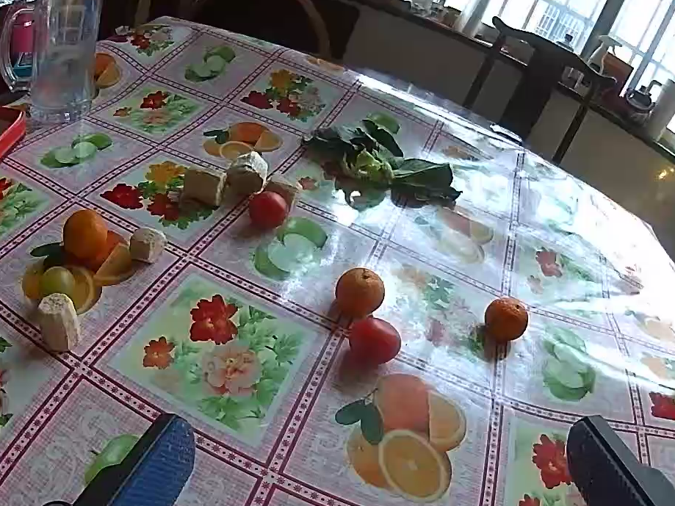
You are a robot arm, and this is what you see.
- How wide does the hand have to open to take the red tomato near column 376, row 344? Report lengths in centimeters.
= 3.3
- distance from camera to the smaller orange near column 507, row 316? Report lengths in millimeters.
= 350
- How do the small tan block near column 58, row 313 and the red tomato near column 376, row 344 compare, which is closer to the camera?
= small tan block
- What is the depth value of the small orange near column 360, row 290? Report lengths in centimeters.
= 31.5
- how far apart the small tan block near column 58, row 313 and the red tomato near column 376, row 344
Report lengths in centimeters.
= 19.5
